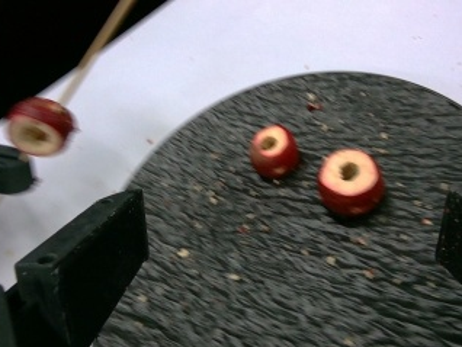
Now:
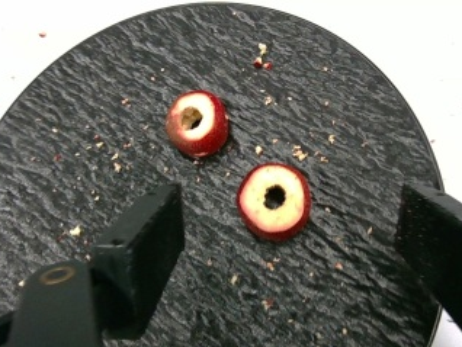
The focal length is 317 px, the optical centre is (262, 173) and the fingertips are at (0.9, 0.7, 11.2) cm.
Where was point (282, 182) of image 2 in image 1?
[352, 159]
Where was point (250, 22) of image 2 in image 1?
[299, 85]
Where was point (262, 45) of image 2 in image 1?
[311, 96]
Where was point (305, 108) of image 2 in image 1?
[357, 125]
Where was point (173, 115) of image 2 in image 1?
[255, 144]
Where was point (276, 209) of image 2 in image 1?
[353, 180]
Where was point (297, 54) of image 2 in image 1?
[340, 94]
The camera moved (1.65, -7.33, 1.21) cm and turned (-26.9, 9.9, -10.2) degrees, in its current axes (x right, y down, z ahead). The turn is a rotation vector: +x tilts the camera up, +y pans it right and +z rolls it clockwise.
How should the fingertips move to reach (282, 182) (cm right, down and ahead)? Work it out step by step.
Match in image 1: (352, 159)
Lens distortion: small
With the camera's turn undone = (352, 159) rotated by (26.9, -9.9, 10.2) degrees = (318, 12)
Shift in y = 12 - 182 = -170 px
Pixels from centre = 12 - 173 = -161 px
Depth = (focal length * move down - pixels from centre * move ahead) / shift = (317 * (-7.33) - (-161) * 1.21) / (-170) = (-2323.61 - (-194.81)) / (-170) = -2128.8 / (-170) = 12.5 cm
Right of the camera = (x - centre x) * depth / focal length = (282 - 262) * 12.5 / 317 = 0.8 cm
Down from the camera = (y - centre y) * depth / focal length = (182 - 173) * 12.5 / 317 = 0.4 cm
Offset = (right, down, depth) - fingertips = (0.8, 0.4, 12.5) - (0.9, 0.7, 11.2) = (-0.1, -0.3, 1.3) cm
Between the fingers? maybe
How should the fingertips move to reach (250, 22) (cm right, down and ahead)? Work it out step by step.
Match in image 1: (299, 85)
Lens distortion: small
With the camera's turn undone = (299, 85) rotated by (26.9, -9.9, 10.2) degrees = (281, -107)
Shift in y = -107 - 22 = -129 px
Pixels from centre = -107 - 173 = -280 px
Depth = (focal length * move down - pixels from centre * move ahead) / shift = (317 * (-7.33) - (-280) * 1.21) / (-129) = (-2323.61 - (-338.8)) / (-129) = -1984.81 / (-129) = 15.4 cm
Right of the camera = (x - centre x) * depth / focal length = (250 - 262) * 15.4 / 317 = -0.6 cm
Down from the camera = (y - centre y) * depth / focal length = (22 - 173) * 15.4 / 317 = -7.3 cm
Offset = (right, down, depth) - fingertips = (-0.6, -7.3, 15.4) - (0.9, 0.7, 11.2) = (-1.5, -8.0, 4.2) cm
Between the fingers? no
